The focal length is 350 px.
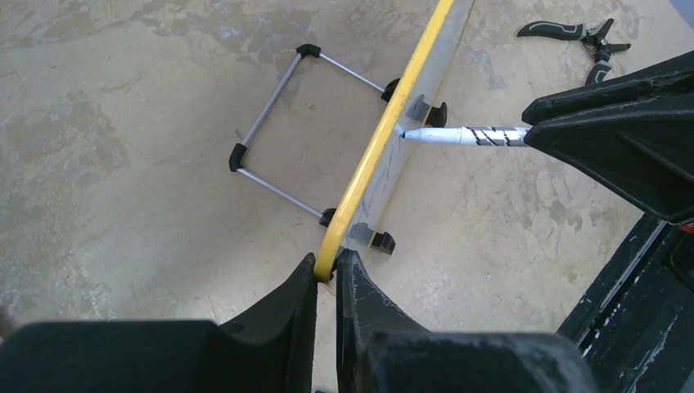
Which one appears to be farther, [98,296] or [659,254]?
[659,254]

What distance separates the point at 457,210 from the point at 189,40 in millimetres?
319

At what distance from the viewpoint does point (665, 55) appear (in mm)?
496

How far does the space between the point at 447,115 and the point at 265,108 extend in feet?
0.646

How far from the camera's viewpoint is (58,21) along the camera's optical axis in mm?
313

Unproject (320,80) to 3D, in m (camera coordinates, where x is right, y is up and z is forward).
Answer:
(-0.033, 0.123, 0.362)

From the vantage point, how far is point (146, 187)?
304 millimetres

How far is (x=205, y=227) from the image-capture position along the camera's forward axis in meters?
0.310

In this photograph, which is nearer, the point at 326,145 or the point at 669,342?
the point at 326,145

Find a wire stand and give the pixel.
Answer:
[271,102]

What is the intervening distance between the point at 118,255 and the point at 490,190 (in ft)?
1.197

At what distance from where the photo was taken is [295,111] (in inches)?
13.75

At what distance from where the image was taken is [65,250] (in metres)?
0.281

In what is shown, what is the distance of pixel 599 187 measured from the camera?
425mm

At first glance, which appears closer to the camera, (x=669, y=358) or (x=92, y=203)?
(x=92, y=203)

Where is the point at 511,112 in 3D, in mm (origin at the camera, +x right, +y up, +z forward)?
(189, 103, 414)

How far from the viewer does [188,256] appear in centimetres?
30.2

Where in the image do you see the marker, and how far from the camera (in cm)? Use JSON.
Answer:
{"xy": [467, 134], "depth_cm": 17.9}

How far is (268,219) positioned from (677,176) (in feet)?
0.920
